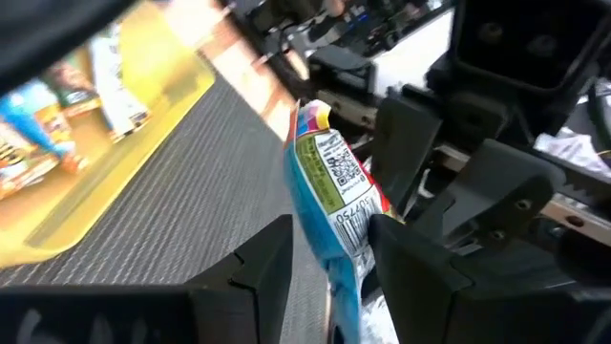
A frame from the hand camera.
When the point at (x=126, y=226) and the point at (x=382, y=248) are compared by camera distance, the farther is the point at (x=126, y=226).
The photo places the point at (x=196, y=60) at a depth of 34.5 cm.
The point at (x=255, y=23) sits 59.5 cm from the camera.
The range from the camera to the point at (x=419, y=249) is 7.6 cm.
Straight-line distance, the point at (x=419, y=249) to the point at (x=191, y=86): 34.5 cm.
